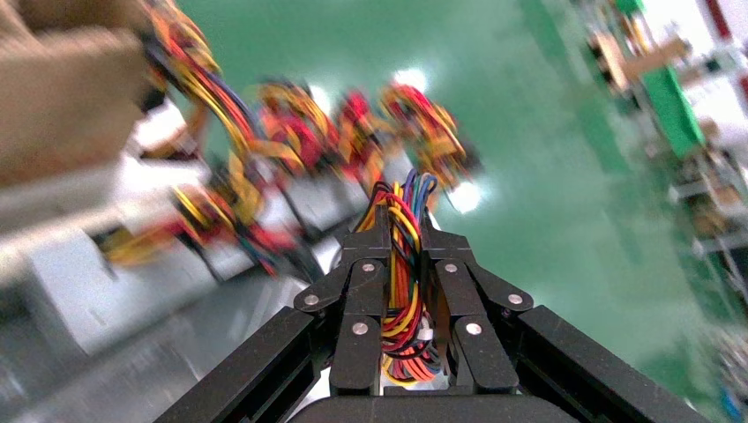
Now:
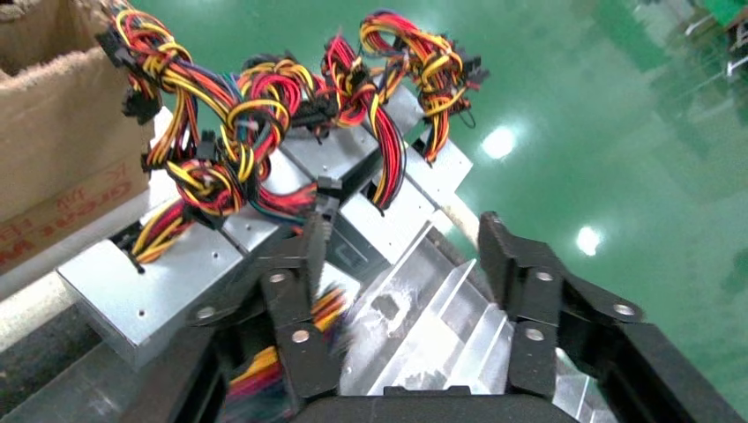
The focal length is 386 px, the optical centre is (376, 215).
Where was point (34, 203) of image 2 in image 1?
[1, 154]
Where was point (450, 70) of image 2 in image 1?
[451, 154]
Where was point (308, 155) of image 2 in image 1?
[301, 194]
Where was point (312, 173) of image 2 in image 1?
[300, 212]
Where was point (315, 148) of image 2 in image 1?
[309, 188]
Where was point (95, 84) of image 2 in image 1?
[113, 64]
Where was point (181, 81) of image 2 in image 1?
[203, 93]
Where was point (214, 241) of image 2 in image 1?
[190, 258]
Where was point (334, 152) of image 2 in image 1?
[325, 195]
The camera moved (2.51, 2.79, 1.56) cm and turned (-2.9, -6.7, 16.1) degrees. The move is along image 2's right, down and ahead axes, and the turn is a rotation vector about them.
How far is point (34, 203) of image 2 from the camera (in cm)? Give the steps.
Same point in image 1: (1, 154)
Lens distortion: small
With the camera's turn undone = (1, 154) rotated by (2.9, 6.7, -16.1) degrees = (75, 232)
Disparity in x = 75 - 34 = 41 px
Pixels from centre = 75 - 376 = -301 px
Depth = (focal length * move right - pixels from centre * move ahead) / disparity = (386 * 2.51 - (-301) * 1.56) / 41 = (968.86 - (-469.56)) / 41 = 1438.42 / 41 = 35.1 cm
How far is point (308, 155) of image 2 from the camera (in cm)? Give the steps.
Same point in image 1: (301, 194)
Lens distortion: small
With the camera's turn undone = (301, 194) rotated by (2.9, 6.7, -16.1) degrees = (341, 190)
Disparity in y = 190 - 155 = 35 px
Pixels from centre = 190 - 215 = -25 px
Depth = (focal length * move down - pixels from centre * move ahead) / disparity = (386 * 2.79 - (-25) * 1.56) / 35 = (1076.94 - (-39)) / 35 = 1115.94 / 35 = 31.9 cm
